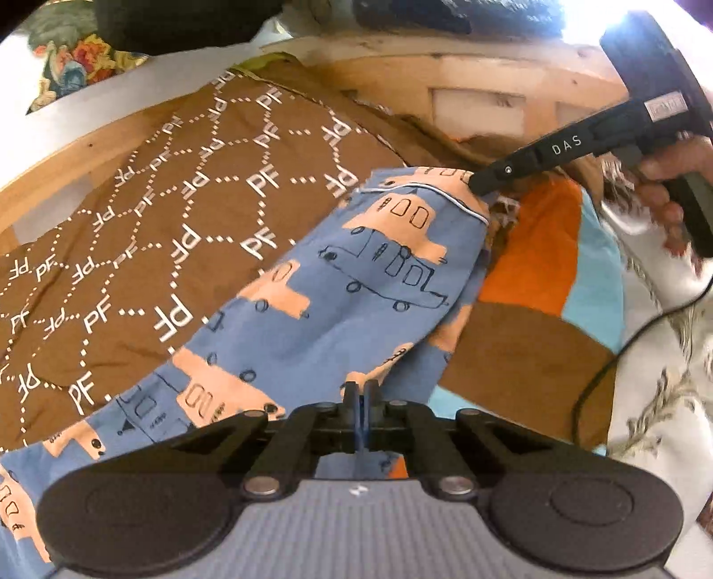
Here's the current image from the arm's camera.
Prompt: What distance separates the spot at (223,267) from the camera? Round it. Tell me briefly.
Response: The spot at (223,267) has a depth from the camera of 0.25 metres.

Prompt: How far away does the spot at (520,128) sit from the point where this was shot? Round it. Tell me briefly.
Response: The range from the camera to the spot at (520,128) is 0.37 metres.

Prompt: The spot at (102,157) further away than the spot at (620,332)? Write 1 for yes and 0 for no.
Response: 1

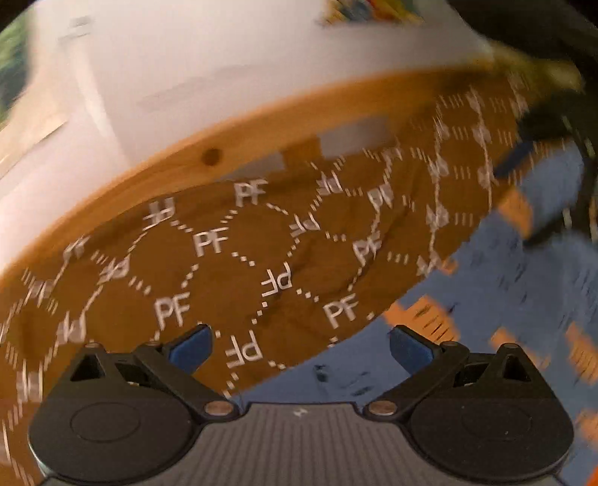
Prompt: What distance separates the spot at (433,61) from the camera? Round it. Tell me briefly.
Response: The spot at (433,61) has a depth from the camera of 0.45 metres.

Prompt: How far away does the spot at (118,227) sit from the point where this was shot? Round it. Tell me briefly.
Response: The range from the camera to the spot at (118,227) is 0.25 metres.

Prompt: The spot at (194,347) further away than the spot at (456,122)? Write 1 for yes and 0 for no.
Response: 0

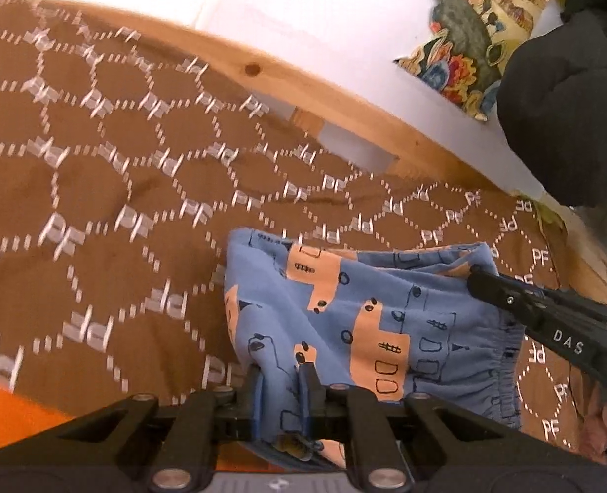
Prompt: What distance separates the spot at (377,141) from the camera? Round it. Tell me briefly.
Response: The spot at (377,141) has a depth from the camera of 0.56 metres.

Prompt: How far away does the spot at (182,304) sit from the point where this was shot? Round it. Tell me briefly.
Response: The range from the camera to the spot at (182,304) is 0.27 metres.

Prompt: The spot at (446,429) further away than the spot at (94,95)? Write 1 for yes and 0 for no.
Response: 0

